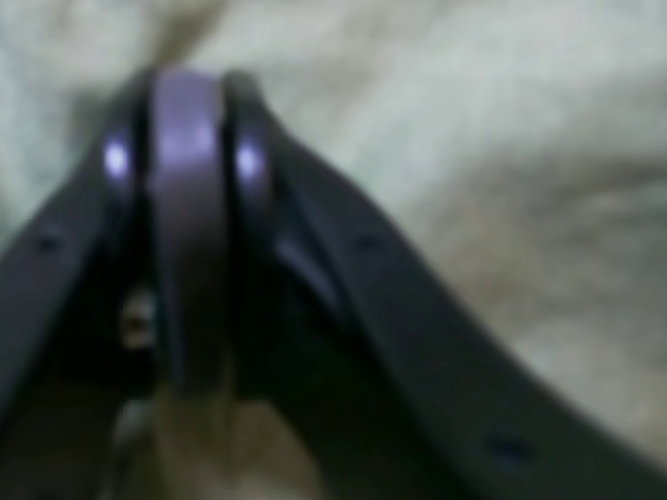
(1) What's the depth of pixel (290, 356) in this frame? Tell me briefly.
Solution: About 9.4 cm from the camera.
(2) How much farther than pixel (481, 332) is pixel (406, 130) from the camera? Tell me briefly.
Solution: 4.9 cm, approximately.
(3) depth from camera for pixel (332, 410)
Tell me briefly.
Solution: 8.4 cm, roughly.
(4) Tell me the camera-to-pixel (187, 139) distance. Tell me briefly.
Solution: The depth is 9.0 cm.
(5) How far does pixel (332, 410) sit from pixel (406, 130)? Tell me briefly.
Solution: 5.5 cm or so.
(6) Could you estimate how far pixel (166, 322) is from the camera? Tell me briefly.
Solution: That's 9.4 cm.
